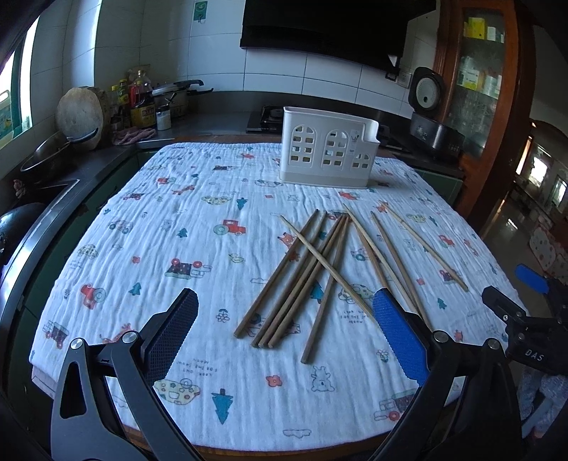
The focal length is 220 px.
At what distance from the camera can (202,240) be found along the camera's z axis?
27.8 centimetres

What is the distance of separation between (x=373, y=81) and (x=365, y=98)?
0.126 metres

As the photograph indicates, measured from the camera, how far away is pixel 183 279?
0.226m

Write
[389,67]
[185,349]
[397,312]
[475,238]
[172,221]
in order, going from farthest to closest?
[389,67], [475,238], [172,221], [185,349], [397,312]

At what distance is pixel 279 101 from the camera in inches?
41.93

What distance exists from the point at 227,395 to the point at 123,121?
3.420 ft

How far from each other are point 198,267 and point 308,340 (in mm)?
150

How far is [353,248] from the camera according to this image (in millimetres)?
296

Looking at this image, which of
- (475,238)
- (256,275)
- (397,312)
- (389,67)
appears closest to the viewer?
(397,312)

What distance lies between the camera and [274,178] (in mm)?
437

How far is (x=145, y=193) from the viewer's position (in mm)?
360

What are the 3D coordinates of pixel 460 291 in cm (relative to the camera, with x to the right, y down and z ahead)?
(26.0, 9.3, 24.2)

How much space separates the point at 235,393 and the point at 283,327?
79mm

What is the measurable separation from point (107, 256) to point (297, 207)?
30.3 centimetres

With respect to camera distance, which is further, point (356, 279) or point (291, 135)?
point (291, 135)

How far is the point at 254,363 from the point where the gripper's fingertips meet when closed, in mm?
96

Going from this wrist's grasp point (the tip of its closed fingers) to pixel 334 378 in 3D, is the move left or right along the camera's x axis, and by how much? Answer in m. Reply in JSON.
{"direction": "right", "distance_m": 0.043}

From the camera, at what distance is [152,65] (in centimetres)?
80.8

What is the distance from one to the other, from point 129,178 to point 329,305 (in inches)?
31.79

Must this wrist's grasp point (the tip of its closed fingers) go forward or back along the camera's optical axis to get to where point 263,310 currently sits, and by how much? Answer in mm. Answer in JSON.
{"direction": "forward", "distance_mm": 81}

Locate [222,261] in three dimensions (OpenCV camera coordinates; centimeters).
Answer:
(-7.7, 3.9, 25.5)

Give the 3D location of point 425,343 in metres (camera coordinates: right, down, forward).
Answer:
(0.051, 0.042, 0.060)

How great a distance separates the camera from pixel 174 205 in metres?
0.331

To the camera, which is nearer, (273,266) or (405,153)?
(273,266)

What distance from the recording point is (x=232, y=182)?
41.2 cm

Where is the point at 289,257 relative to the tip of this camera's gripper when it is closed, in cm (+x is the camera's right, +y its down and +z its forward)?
(0.3, 0.0, 13.7)

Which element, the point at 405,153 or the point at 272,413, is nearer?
the point at 272,413
